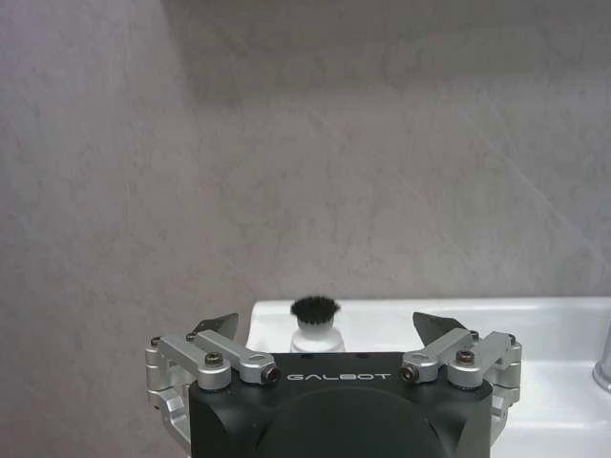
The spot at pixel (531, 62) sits 14.5 in from the camera.
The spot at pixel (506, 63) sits 14.6 in from the camera.
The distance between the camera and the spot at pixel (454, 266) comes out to 16.9 in.
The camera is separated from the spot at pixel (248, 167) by 16.8 in.
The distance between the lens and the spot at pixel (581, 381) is 15.0 in.
